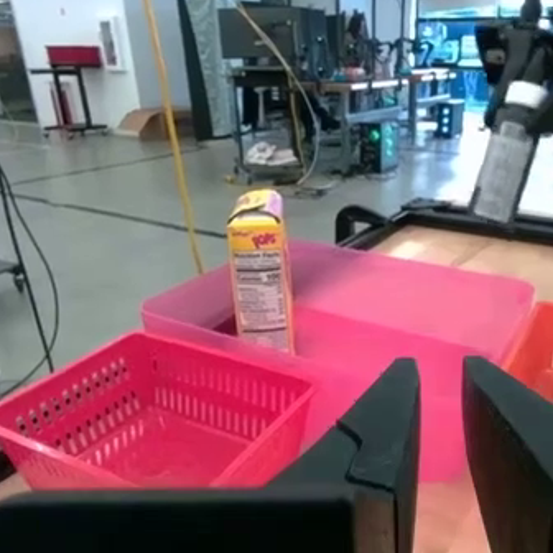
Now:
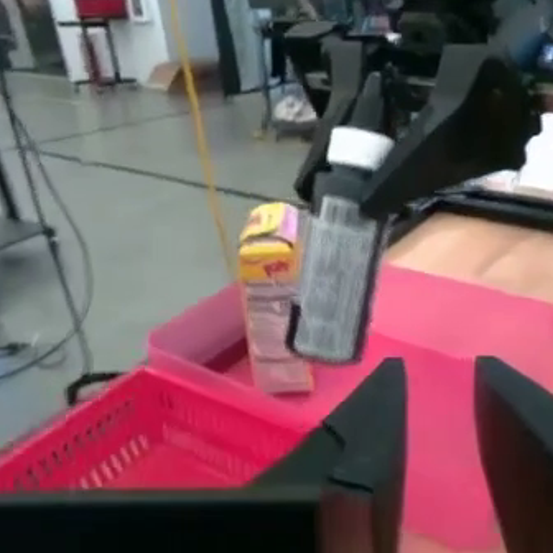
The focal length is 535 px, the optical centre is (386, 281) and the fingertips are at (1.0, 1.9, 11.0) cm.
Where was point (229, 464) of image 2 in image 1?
[219, 418]
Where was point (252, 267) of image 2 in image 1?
[242, 238]
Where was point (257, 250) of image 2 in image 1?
[246, 223]
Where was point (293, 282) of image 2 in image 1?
[280, 254]
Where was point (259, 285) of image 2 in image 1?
[247, 256]
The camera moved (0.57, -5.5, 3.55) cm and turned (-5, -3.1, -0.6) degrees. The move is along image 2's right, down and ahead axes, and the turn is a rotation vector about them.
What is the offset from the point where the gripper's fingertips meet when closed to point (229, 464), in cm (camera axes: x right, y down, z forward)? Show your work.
Match in image 1: (219, 418)
Lens distortion: small
Corrected for the turn = (219, 418) rotated by (5, 3.1, 0.6) degrees = (252, 366)
Parallax in y = 366 − 464 = -98 px
Pixels from centre = 366 − 281 = 85 px
Depth = (focal length × move down − pixels from centre × move ahead) / parallax = (535 × (-5.5) − 85 × 3.55) / (-98) = (-2942.5 − 301.75) / (-98) = -3244.25 / (-98) = 33.1 cm
Right of the camera = (x − centre x) × depth / focal length = (229 − 386) × 33.1 / 535 = -9.7 cm
Down from the camera = (y − centre y) × depth / focal length = (464 − 281) × 33.1 / 535 = 11.3 cm
From the fingertips = (right, down, depth) − fingertips = (-9.7, 11.3, 33.1) − (1.0, 1.9, 11.0) = (-10.7, 9.4, 22.1) cm
Between the fingers? no
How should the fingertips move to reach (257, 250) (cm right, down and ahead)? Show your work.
Match in image 1: (246, 223)
Lens distortion: small
Corrected for the turn = (246, 223) rotated by (5, 3.1, 0.6) degrees = (276, 175)
Parallax in y = 175 − 250 = -75 px
Pixels from centre = 175 − 281 = -106 px
Depth = (focal length × move down − pixels from centre × move ahead) / parallax = (535 × (-5.5) − (-106) × 3.55) / (-75) = (-2942.5 − (-376.3)) / (-75) = -2566.2 / (-75) = 34.2 cm
Right of the camera = (x − centre x) × depth / focal length = (257 − 386) × 34.2 / 535 = -8.2 cm
Down from the camera = (y − centre y) × depth / focal length = (250 − 281) × 34.2 / 535 = -2.0 cm
From the fingertips = (right, down, depth) − fingertips = (-8.2, -2.0, 34.2) − (1.0, 1.9, 11.0) = (-9.2, -3.9, 23.2) cm
Between the fingers? no
